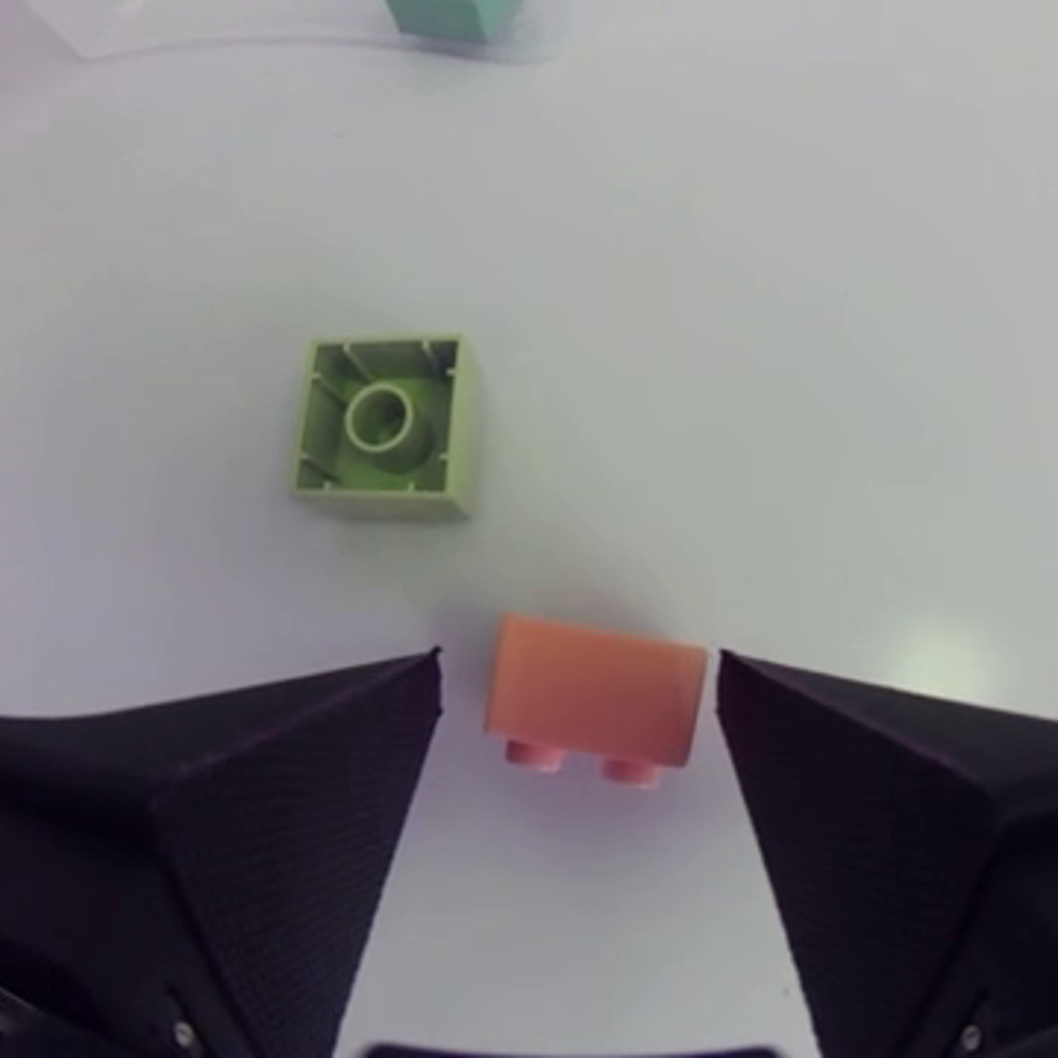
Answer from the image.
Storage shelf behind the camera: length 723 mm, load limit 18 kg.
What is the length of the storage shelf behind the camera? The storage shelf is 723 mm long.
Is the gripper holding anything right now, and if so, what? Nothing yet; an orange brick is between its jaws.
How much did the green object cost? I can't tell its price from the photo.
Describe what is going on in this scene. Two toy building bricks, one green and one orange, lie on a smooth pale surface. The green one is upside down with its hollow underside showing, and the orange one is on its side between two dark gripper jaws. At the top edge, part of a teal object is visible near something clear or whitish.
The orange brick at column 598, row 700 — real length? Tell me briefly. Probably 3.4 centimeters.
